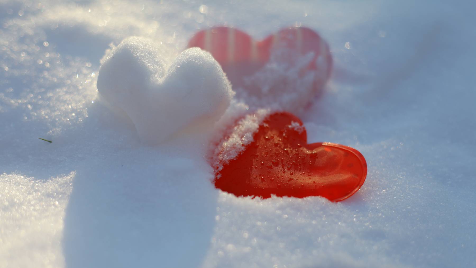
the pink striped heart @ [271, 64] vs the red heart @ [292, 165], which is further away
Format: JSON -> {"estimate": "pink striped heart"}
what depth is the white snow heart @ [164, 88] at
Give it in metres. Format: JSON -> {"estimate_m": 0.267}
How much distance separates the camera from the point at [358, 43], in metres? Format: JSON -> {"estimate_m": 0.352}
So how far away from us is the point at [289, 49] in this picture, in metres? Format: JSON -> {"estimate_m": 0.334}
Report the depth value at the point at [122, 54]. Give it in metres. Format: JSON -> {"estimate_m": 0.270}
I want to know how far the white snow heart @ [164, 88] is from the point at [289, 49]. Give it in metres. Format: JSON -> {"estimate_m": 0.109}
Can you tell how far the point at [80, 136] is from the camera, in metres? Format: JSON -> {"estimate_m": 0.277}
